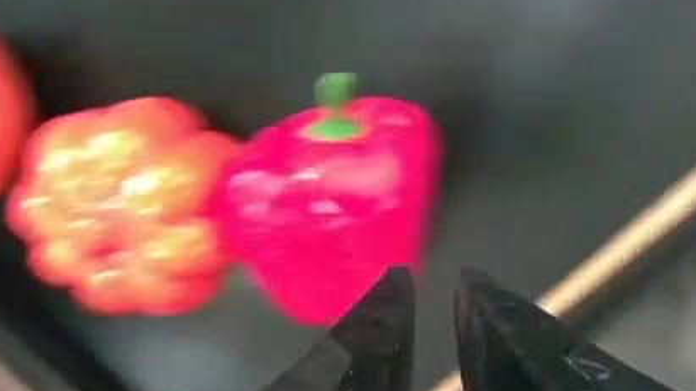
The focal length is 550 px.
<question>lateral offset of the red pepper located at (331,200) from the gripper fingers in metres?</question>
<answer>Left 0.03 metres</answer>
